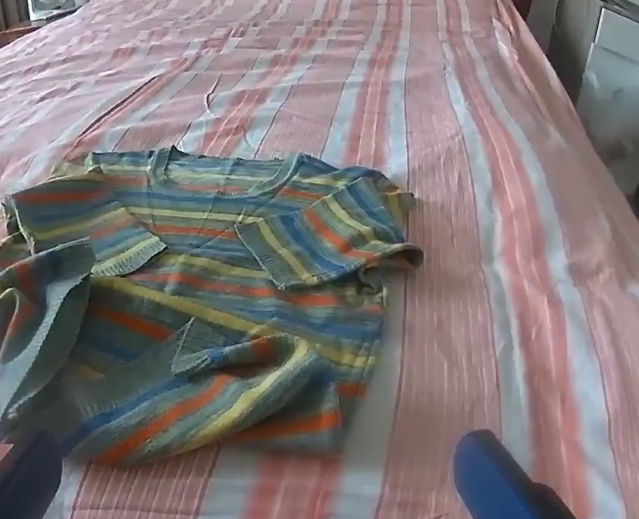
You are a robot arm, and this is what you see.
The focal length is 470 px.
Straight-line distance, the point at (184, 514) to the point at (22, 117), in millimetres? Answer in a sentence.
The actual distance between the point at (184, 514) and the point at (22, 117) is close to 638 mm.
The point at (364, 458): less than 600 mm from camera? (Y/N)
Y.
Distance from camera to the point at (505, 330): does it exceed 500 mm? (Y/N)
N.
closest to cam between the point at (184, 514) and the point at (142, 143)? Answer in a sentence.
For the point at (184, 514) versus the point at (142, 143), closer to the camera is the point at (184, 514).
What depth would a depth sensor at the camera report for the point at (22, 117), in millimetres? Answer in a sentence.
The point at (22, 117) appears at a camera distance of 585 mm.
